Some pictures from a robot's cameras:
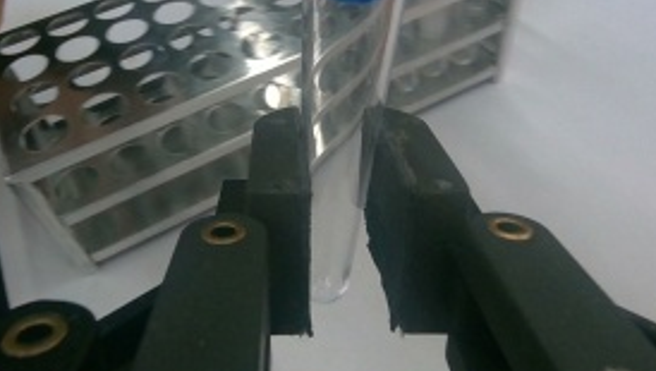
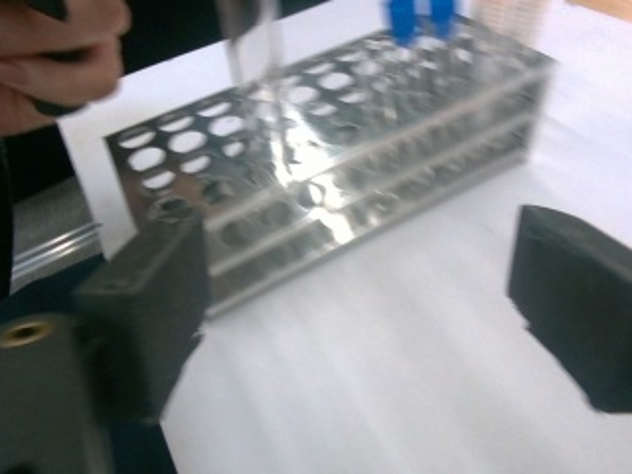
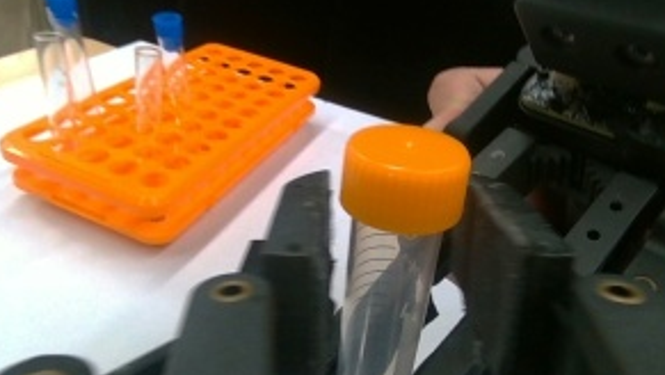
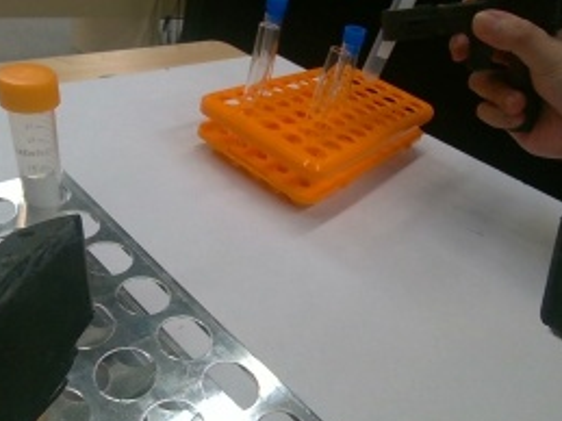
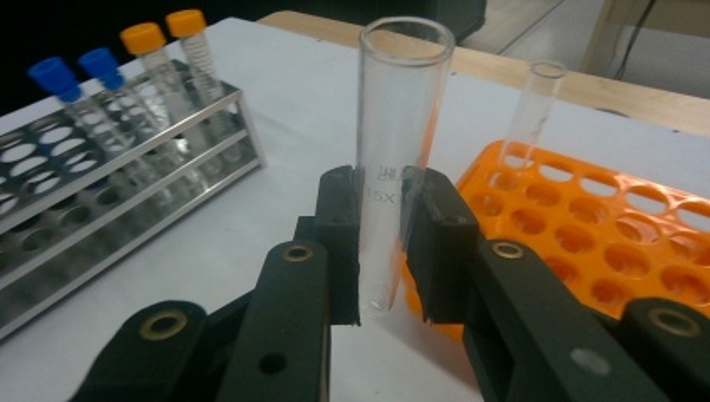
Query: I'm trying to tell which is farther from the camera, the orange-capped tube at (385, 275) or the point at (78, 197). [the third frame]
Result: point at (78, 197)
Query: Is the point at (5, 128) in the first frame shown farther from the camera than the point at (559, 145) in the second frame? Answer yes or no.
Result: no
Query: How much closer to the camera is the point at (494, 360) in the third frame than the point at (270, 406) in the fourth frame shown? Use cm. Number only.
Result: 7.2
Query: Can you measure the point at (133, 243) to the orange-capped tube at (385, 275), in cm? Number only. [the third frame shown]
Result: 28.1
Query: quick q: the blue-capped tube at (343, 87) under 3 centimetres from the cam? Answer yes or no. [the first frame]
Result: no
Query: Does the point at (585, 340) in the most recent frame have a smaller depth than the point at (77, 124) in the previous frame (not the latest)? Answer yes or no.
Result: yes
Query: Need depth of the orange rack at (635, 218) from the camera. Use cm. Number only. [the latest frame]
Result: 18.2
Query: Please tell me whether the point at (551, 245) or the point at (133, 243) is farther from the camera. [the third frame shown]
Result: point at (133, 243)
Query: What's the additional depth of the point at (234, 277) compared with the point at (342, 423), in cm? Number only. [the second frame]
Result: 3.7
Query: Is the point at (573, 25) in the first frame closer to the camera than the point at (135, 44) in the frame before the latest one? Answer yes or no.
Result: yes
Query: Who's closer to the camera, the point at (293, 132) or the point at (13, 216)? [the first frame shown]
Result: point at (293, 132)
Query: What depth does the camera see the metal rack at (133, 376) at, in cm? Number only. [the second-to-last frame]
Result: 14.3
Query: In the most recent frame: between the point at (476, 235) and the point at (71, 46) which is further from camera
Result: point at (71, 46)
